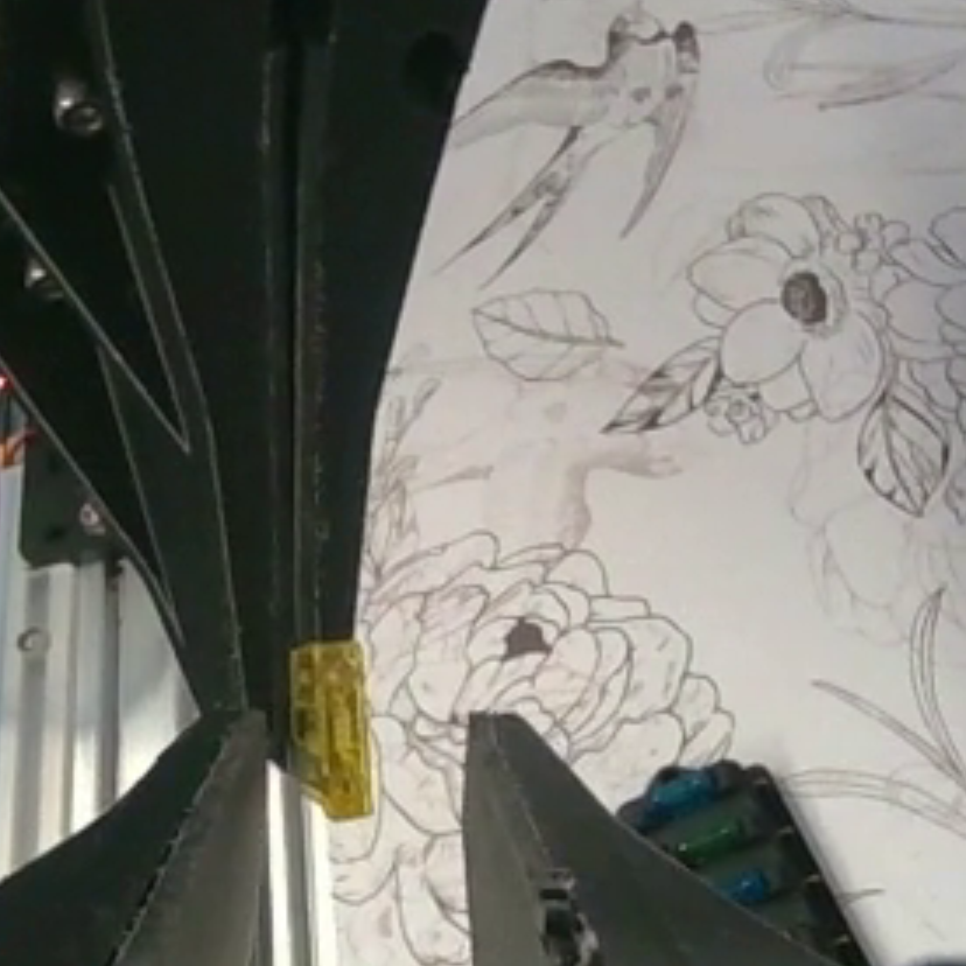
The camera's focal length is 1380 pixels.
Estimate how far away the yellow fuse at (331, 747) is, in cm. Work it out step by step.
Real size ≈ 1.9 cm
Opposite edges: (325, 646), (336, 817)
Size in the image = √((336 - 325)² + (817 - 646)²) = 171 px
Depth = focal length × real size / size in the image = 1380 × 1.9 / 171 = 15.3 cm
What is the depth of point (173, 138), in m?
0.145
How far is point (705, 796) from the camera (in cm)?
36.8
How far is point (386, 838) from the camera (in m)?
0.426
